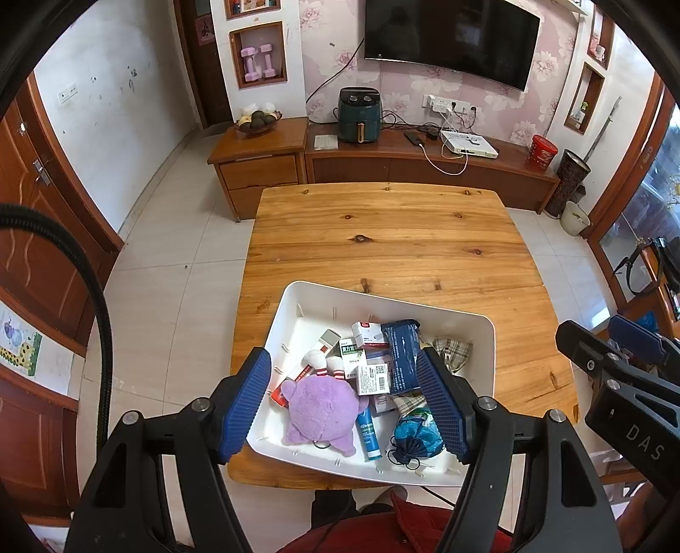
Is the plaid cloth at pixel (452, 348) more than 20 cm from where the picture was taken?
Yes
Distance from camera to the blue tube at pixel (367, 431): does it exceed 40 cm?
No
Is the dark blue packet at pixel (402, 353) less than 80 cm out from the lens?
Yes
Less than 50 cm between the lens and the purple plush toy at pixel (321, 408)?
Yes
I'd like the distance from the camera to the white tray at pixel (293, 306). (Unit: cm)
39.1 cm
